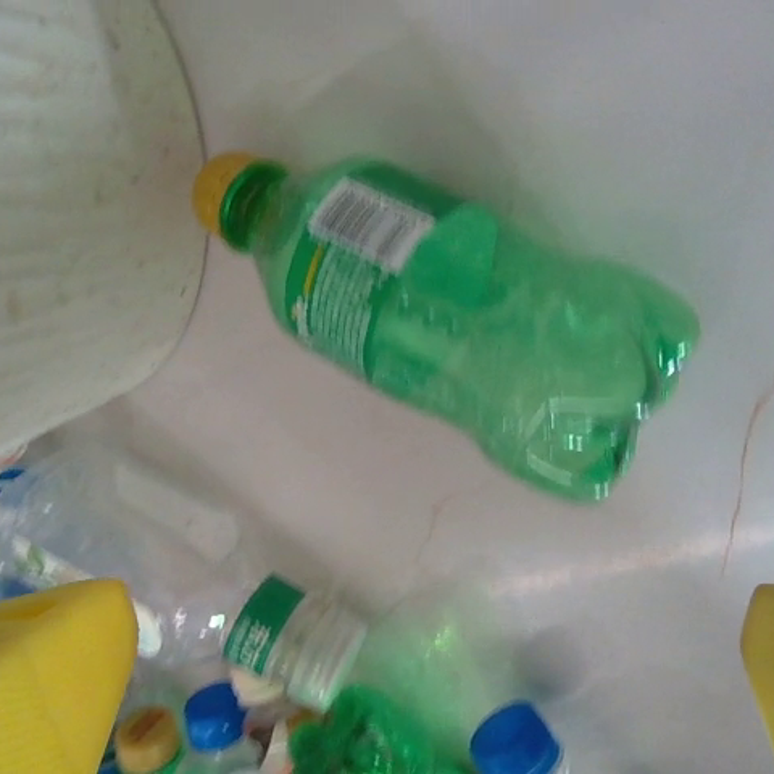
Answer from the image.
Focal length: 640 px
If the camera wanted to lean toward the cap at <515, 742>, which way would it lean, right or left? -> right
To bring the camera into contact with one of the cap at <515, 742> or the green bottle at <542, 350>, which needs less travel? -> the green bottle
